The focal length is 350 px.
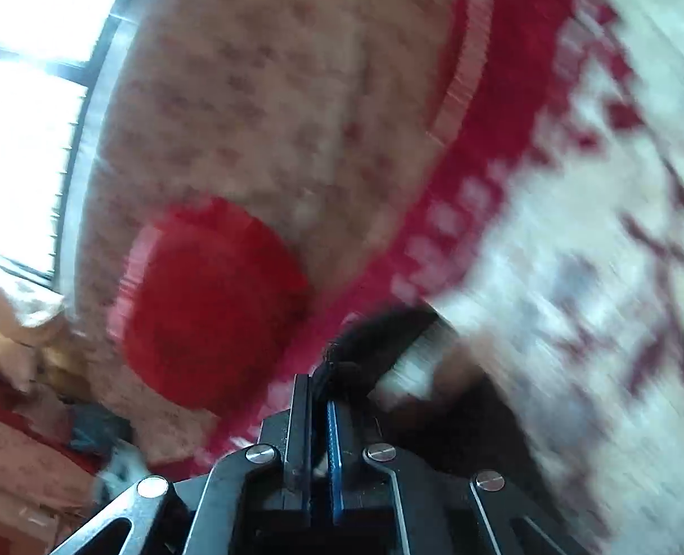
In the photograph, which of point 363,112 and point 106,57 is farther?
point 106,57

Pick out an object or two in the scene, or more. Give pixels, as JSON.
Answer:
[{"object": "black pants", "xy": [381, 336]}, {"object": "bedspread", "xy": [617, 291]}]

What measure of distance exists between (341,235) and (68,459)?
54.24 inches

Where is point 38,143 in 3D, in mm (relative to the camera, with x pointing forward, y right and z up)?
(807, -1049, 501)

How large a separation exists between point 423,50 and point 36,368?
1.632 metres

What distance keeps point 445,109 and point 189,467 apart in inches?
31.63

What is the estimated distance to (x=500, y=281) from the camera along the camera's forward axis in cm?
17.4

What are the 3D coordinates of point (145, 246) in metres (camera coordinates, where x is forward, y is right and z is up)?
(0.457, -0.290, 0.049)

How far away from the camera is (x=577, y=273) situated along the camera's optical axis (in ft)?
0.418

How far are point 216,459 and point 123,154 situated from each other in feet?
1.853

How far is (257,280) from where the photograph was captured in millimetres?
457

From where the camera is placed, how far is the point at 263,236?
1.481 feet

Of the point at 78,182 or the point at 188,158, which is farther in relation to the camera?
the point at 78,182

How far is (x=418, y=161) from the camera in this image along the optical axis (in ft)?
1.352

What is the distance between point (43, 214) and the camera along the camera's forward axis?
0.968 meters

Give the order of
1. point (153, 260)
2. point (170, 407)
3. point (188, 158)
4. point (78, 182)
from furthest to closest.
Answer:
point (170, 407), point (78, 182), point (188, 158), point (153, 260)

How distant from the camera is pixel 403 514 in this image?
0.057m

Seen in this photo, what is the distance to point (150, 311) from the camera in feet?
1.571
